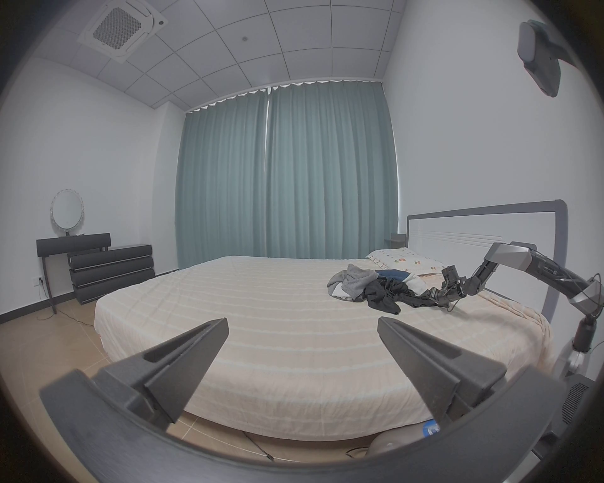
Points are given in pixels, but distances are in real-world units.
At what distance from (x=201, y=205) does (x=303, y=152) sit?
1672 millimetres

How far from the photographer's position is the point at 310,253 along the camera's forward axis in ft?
6.654

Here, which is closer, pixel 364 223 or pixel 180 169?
pixel 364 223

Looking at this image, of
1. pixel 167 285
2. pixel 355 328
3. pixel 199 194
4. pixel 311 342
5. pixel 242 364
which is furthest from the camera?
pixel 199 194

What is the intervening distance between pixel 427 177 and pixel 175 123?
11.975ft

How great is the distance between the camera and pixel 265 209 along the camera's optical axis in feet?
6.722

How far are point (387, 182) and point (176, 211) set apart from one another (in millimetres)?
3191

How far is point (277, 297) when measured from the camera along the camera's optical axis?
2.484 feet

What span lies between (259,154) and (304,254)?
1.457 m

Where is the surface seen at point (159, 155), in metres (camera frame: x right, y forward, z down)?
(-2.182, 1.831, -1.315)

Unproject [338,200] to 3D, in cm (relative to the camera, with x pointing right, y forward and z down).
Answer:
(45.6, 191.9, -49.5)

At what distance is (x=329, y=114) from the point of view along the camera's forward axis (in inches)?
71.72

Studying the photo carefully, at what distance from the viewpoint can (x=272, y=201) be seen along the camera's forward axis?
6.706 feet

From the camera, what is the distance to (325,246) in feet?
6.532

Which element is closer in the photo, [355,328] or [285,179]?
[355,328]

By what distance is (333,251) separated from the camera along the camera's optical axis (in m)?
1.981

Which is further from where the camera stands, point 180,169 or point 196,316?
point 180,169

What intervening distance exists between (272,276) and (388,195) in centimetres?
168.5

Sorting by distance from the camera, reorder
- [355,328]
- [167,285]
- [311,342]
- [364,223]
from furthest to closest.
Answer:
[364,223]
[167,285]
[355,328]
[311,342]

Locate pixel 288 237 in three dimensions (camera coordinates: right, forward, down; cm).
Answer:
(-16.3, 205.4, -4.7)

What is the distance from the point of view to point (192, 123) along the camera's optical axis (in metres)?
2.130

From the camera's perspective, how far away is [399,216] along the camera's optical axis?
1805 millimetres

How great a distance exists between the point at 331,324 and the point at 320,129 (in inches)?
86.32
